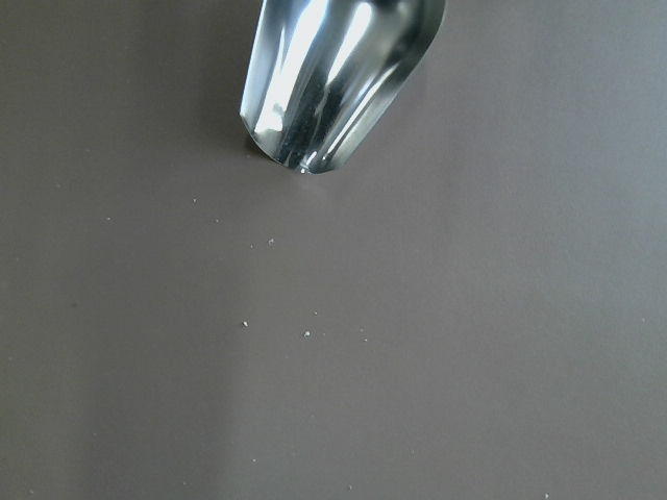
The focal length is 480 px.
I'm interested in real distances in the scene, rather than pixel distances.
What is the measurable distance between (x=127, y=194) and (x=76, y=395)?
0.130m

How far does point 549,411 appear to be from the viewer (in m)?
0.319

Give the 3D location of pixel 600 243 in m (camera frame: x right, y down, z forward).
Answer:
(0.175, -0.003, 0.317)

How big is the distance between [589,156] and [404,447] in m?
0.225

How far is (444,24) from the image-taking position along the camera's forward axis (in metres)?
0.307

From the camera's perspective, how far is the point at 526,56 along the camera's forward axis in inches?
12.24

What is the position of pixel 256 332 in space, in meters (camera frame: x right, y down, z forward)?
(-0.050, 0.054, 0.307)

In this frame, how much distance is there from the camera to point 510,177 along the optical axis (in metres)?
0.313

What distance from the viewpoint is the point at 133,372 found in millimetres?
304

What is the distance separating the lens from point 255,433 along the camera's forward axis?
1.013 ft

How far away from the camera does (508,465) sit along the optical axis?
318mm

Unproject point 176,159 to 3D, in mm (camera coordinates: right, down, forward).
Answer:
(-99, -55, 301)

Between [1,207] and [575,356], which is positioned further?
[575,356]

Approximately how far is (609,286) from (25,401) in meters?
0.382

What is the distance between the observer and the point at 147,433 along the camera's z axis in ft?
1.001

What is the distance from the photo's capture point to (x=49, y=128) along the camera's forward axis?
11.69 inches

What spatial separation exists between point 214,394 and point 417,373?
0.430 feet

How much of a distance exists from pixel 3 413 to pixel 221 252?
0.554 ft

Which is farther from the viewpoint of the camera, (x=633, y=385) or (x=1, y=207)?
(x=633, y=385)

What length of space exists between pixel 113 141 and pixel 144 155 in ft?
0.069
